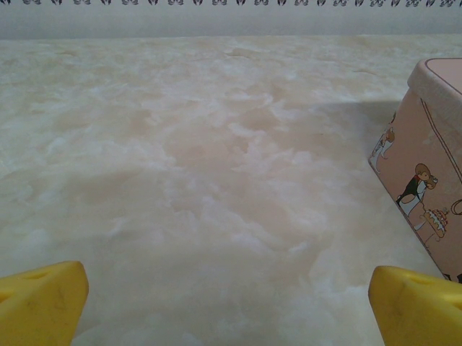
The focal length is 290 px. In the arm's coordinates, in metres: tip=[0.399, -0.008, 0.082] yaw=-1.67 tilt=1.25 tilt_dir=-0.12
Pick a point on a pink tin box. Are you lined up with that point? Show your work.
Pink tin box: pixel (416, 158)
Going straight down, the gripper lands at: (218, 341)
Offset right in the image ~ 0.126 m
Offset up in the image ~ 0.099 m
Image right, in the arm's axes = (cos(yaw), sin(yaw)) = (cos(-1.67), sin(-1.67)) = (-0.099, -0.995)
Image up, in the arm's axes = (-sin(yaw), cos(yaw)) = (0.995, -0.099)
Move = offset right * image right + offset up * image up = 0.126 * (-0.099, -0.995) + 0.099 * (0.995, -0.099) = (0.086, -0.135) m
New position = tip + move = (0.399, -0.008) + (0.086, -0.135) = (0.485, -0.143) m
Length of the move = sqrt(0.086**2 + (-0.135)**2) = 0.160 m
Lined up (within 0.02 m)? 0.160 >= 0.02, so no
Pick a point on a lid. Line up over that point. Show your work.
Lid: pixel (435, 79)
Going straight down, the gripper lands at: (218, 341)
Offset right in the image ~ 0.122 m
Offset up in the image ~ 0.119 m
Image right, in the arm's axes = (cos(yaw), sin(yaw)) = (cos(-1.67), sin(-1.67)) = (-0.099, -0.995)
Image up, in the arm's axes = (-sin(yaw), cos(yaw)) = (0.995, -0.099)
Move = offset right * image right + offset up * image up = 0.122 * (-0.099, -0.995) + 0.119 * (0.995, -0.099) = (0.106, -0.133) m
New position = tip + move = (0.399, -0.008) + (0.106, -0.133) = (0.505, -0.141) m
Length of the move = sqrt(0.106**2 + (-0.133)**2) = 0.170 m
Lined up before the move (within 0.02 m)? 0.170 >= 0.02, so no
